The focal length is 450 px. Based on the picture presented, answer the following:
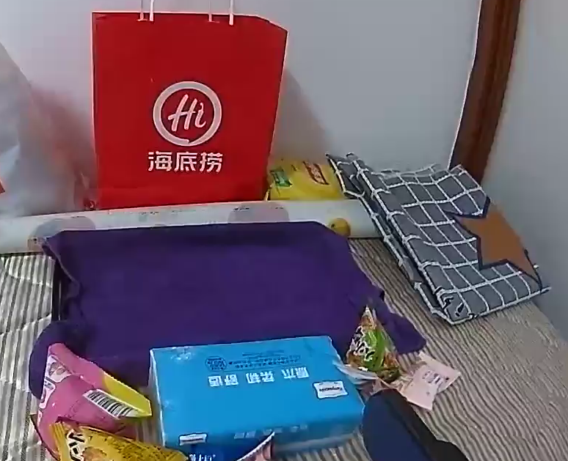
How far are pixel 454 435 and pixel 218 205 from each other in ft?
1.266

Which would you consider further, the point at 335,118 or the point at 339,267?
the point at 335,118

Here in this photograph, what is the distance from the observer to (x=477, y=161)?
33.41 inches

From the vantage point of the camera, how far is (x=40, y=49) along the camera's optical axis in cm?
52.4

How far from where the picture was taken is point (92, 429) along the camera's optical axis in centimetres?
25.4

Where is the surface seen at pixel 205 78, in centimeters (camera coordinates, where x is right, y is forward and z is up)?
(-8.6, 51.2, 18.3)

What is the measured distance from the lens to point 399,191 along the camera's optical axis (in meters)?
0.693

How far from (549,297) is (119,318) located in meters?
0.702

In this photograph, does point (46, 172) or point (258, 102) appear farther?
point (258, 102)

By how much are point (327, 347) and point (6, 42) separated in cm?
56.1

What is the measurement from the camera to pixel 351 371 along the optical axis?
0.332 metres

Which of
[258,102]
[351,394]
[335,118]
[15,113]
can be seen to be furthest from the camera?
[335,118]

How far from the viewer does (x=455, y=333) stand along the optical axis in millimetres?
513

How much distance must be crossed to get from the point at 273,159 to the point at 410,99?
293 mm

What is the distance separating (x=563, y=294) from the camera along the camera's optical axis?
67.1cm

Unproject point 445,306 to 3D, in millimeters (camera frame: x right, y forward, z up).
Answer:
(198, 517, -87)

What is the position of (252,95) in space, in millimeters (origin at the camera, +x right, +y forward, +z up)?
(-34, 541, 166)

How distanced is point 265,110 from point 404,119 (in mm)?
353

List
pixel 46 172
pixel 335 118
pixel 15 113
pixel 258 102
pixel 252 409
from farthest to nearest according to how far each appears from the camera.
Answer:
1. pixel 335 118
2. pixel 258 102
3. pixel 46 172
4. pixel 15 113
5. pixel 252 409

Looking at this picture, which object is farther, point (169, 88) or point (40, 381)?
point (169, 88)

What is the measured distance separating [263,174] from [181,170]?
0.111 m

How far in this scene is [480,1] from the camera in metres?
0.730

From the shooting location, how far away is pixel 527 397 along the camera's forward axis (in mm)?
437
